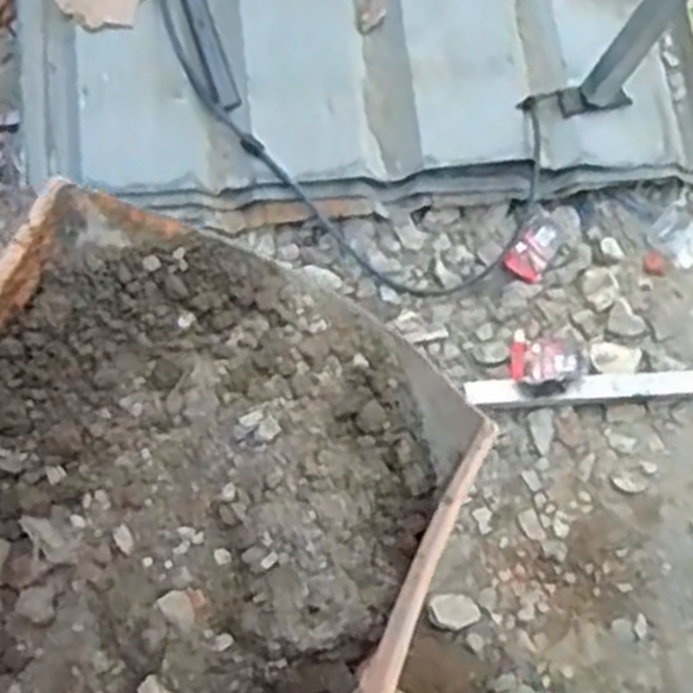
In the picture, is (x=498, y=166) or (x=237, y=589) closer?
(x=237, y=589)

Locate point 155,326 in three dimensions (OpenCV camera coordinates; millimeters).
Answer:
(-116, -11, 584)

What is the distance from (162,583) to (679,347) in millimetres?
1209

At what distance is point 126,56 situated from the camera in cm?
158.2

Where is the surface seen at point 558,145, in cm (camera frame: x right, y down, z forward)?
(34.4, -32.3, 159.8)

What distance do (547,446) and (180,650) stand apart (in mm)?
1007

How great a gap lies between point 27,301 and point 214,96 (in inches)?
42.20

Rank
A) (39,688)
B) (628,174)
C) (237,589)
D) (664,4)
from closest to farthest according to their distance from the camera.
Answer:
1. (237,589)
2. (39,688)
3. (664,4)
4. (628,174)

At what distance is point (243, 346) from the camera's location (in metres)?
0.596

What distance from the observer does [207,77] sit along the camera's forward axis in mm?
1576

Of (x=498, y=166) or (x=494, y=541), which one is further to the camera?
(x=498, y=166)

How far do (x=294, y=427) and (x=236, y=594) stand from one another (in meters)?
0.105

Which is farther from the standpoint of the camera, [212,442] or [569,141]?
[569,141]

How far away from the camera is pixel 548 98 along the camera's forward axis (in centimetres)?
160.2

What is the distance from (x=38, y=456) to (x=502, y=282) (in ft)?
3.662

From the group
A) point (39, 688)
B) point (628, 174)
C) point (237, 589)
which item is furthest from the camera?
point (628, 174)

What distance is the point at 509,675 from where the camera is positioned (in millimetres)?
1329

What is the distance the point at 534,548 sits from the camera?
1.405 m

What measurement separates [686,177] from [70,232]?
1340mm

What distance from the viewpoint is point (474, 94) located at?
1.593 meters

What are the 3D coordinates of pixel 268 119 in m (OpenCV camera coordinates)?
(-0.125, -0.360, 1.568)

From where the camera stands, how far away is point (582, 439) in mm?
1490

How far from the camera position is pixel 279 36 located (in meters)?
1.632
